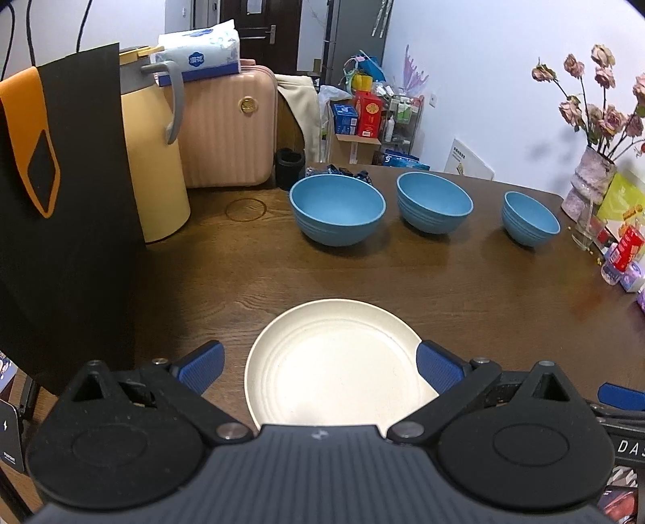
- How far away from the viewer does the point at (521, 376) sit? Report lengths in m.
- about 0.085 m
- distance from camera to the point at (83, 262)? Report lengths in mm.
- about 218 mm
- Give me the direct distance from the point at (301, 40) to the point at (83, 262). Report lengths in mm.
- about 4887 mm
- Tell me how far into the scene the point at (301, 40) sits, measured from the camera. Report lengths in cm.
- about 360.6 cm
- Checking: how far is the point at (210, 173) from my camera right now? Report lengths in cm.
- about 54.0 cm
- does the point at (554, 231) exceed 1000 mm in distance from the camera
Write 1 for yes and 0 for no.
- 0
